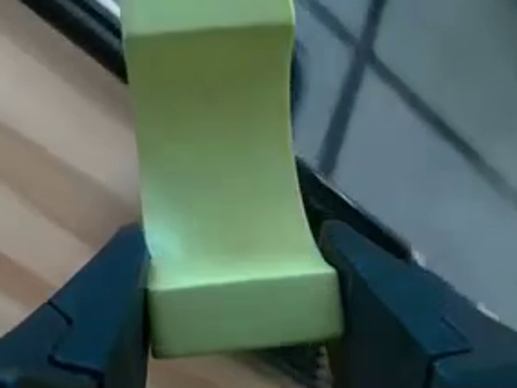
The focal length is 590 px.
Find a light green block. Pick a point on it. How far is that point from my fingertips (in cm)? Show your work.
Where the fingertips would meet: at (232, 251), depth ≈ 10.9 cm
Light green block: at (217, 159), depth ≈ 10.7 cm
Ahead = object depth - fingertip depth = 10.7 - 10.9 = -0.2 cm
Right of the fingertips ≈ -0.3 cm
Down from the fingertips ≈ -1.7 cm
Distance = √(ahead² + right² + down²) = √((-0.2)² + (-0.3)² + (-1.7)²) = 1.7 cm
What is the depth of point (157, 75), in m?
0.10
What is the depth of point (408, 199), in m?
1.84
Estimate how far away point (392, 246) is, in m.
0.39
